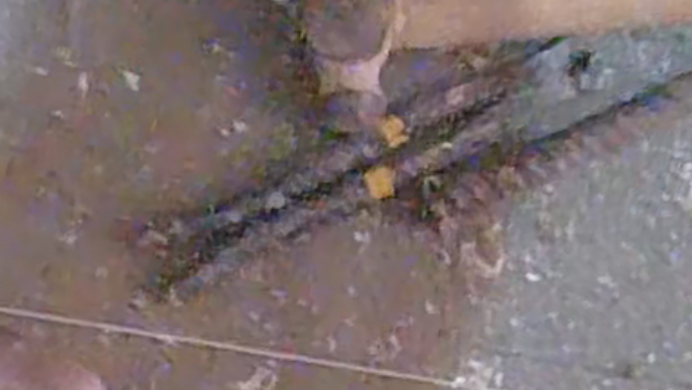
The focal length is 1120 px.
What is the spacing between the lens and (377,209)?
50.3 centimetres

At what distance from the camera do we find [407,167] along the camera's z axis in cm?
50.3

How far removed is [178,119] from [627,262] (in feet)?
0.701

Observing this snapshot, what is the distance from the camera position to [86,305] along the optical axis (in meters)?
0.504

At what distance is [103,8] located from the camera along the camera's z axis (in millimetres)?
525

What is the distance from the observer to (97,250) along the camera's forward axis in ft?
1.667

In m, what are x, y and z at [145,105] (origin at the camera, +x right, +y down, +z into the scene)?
(-0.093, -0.041, 0.519)

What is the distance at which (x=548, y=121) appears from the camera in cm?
50.3

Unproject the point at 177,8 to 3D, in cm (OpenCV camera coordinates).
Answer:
(-7.8, -8.6, 52.2)

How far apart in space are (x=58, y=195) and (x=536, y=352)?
22.8 cm

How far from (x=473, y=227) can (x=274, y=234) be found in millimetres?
89

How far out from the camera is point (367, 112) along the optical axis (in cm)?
50.1

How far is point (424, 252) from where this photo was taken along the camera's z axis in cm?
50.2

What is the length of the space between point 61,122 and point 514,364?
23.4cm

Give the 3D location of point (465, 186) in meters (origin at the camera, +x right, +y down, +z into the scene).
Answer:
(0.054, -0.004, 0.503)

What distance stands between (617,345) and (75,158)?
0.852ft

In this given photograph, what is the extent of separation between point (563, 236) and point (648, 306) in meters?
0.049

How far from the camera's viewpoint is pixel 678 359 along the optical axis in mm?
495
